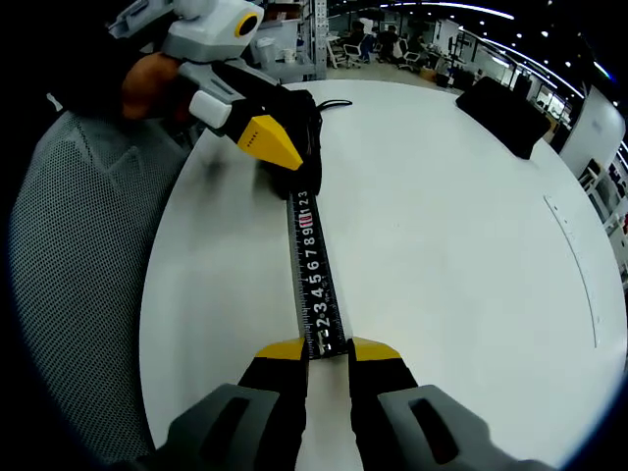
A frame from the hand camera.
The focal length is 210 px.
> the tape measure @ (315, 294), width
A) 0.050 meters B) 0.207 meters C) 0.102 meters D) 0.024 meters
D
